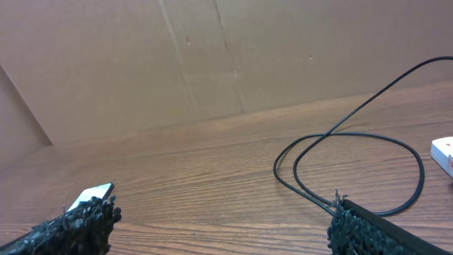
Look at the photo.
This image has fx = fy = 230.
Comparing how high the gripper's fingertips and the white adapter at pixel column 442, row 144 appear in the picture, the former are lower.
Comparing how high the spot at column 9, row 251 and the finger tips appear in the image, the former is lower.
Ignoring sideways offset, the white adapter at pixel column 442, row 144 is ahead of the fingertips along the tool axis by 19.2 cm.
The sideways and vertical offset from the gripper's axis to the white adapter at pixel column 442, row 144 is 28.4 cm right and 7.3 cm down.
